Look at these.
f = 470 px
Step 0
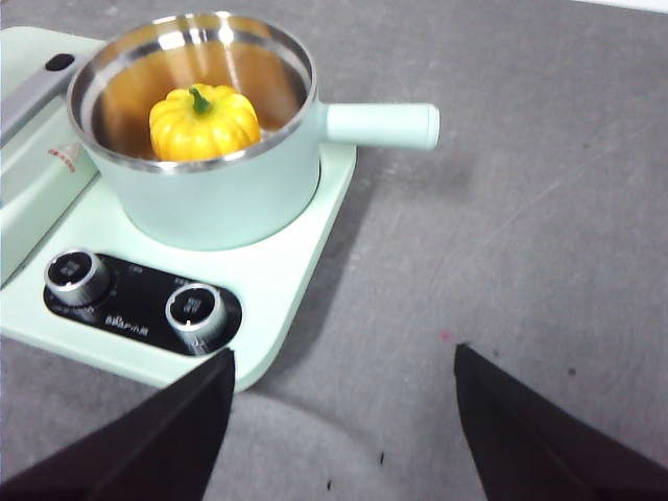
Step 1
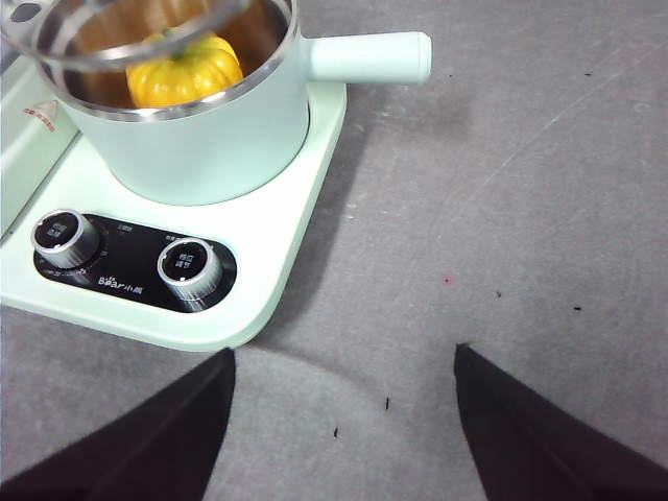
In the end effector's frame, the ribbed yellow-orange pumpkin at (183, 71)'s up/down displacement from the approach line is 0.068 m up.
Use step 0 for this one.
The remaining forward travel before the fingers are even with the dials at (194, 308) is 0.149 m.
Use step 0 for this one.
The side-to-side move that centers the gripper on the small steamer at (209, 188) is 0.080 m to the left.
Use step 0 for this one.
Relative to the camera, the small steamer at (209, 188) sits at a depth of 0.281 m.
